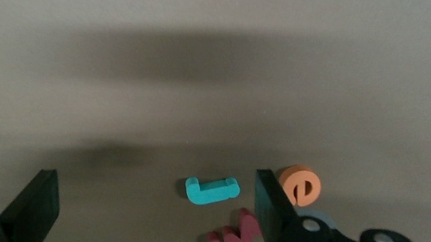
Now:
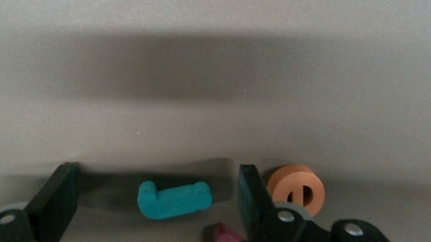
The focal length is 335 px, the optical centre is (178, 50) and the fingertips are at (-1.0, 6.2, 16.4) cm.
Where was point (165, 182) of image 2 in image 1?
[200, 174]
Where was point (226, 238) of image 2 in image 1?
[248, 218]
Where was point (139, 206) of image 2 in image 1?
[187, 194]
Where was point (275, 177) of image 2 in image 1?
[284, 176]
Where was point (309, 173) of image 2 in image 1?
[310, 172]
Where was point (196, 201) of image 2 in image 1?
[229, 192]
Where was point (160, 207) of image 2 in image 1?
[203, 196]
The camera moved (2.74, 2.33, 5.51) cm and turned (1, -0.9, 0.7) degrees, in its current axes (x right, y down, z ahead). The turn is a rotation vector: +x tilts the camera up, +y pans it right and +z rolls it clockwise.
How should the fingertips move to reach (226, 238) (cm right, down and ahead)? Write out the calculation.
Match in image 1: (248, 218)
Lens distortion: small
Without the rotation = (248, 218) rotated by (-1, 0.9, -0.7) degrees = (256, 225)
Shift in x = 256 - 226 = 30 px
Pixels from centre = 256 - 178 = 78 px
Depth = (focal length * move right - pixels from centre * move ahead) / shift = (335 * 2.74 - 78 * 5.51) / 30 = (917.9 - 429.78) / 30 = 488.12 / 30 = 16.3 cm
Right of the camera = (x - centre x) * depth / focal length = (226 - 178) * 16.3 / 335 = 2.3 cm
Down from the camera = (y - centre y) * depth / focal length = (238 - 50) * 16.3 / 335 = 9.1 cm
Offset = (right, down, depth) - fingertips = (2.3, 9.1, 16.3) - (-1.0, 6.2, 16.4) = (3.3, 2.9, -0.1) cm
Between the fingers? no
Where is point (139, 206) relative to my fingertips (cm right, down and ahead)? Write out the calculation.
Match in image 1: (187, 194)
Lens distortion: small
Without the rotation = (187, 194) rotated by (-1, 0.9, -0.7) degrees = (194, 201)
Shift in x = 194 - 139 = 55 px
Pixels from centre = 194 - 178 = 16 px
Depth = (focal length * move right - pixels from centre * move ahead) / shift = (335 * 2.74 - 16 * 5.51) / 55 = (917.9 - 88.16) / 55 = 829.74 / 55 = 15.1 cm
Right of the camera = (x - centre x) * depth / focal length = (139 - 178) * 15.1 / 335 = -1.8 cm
Down from the camera = (y - centre y) * depth / focal length = (206 - 50) * 15.1 / 335 = 7.0 cm
Offset = (right, down, depth) - fingertips = (-1.8, 7.0, 15.1) - (-1.0, 6.2, 16.4) = (-0.8, 0.8, -1.3) cm
Between the fingers? yes
